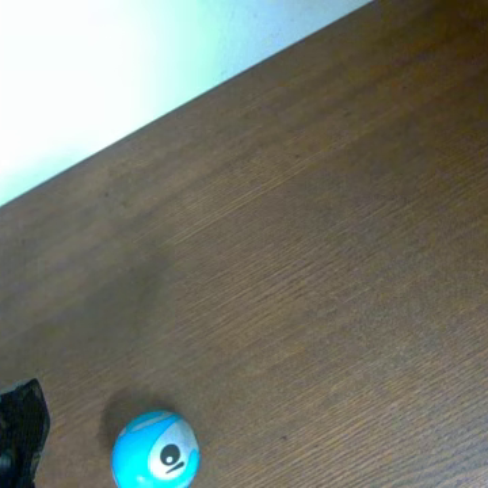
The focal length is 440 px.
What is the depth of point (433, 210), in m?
0.377
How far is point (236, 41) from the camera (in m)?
0.446
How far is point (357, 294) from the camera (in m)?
0.358
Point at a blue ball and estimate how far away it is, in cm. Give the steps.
Pixel: (157, 454)
Endpoints: (114, 449), (198, 449)
Apparent size = 198 - 114 = 84 px
Actual size ~ 5.6 cm
Depth = focal length * actual size / apparent size = 440 * 5.6 / 84 = 29.3 cm
